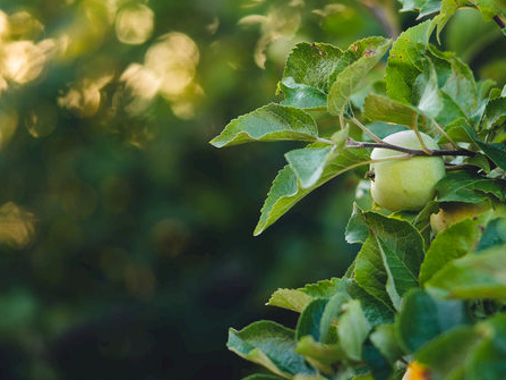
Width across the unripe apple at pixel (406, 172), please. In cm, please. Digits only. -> 4.6
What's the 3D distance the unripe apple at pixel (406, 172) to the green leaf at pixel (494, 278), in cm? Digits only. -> 16.0
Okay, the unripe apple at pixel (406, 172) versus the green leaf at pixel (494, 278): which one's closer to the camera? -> green leaf
